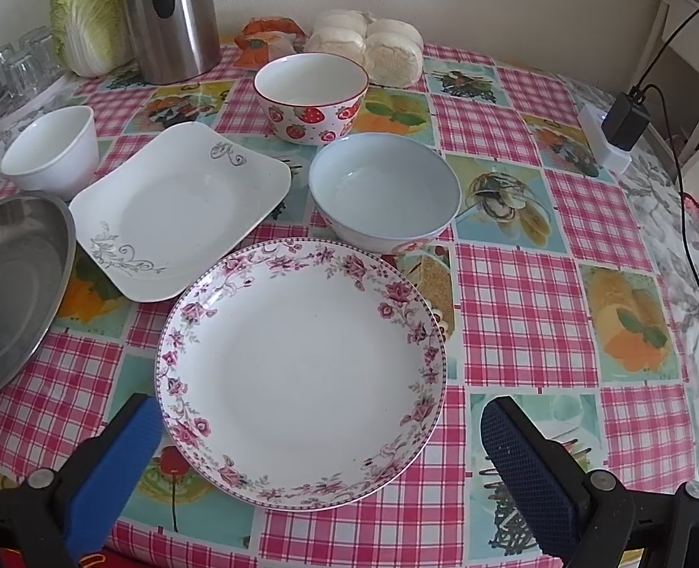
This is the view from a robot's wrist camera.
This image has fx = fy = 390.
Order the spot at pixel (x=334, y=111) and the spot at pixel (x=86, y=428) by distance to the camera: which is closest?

spot at pixel (x=86, y=428)

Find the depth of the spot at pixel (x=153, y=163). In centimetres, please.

32.8

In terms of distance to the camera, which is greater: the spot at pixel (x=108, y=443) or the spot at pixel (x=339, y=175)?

spot at pixel (x=339, y=175)

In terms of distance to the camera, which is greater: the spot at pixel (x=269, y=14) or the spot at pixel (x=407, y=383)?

spot at pixel (x=269, y=14)

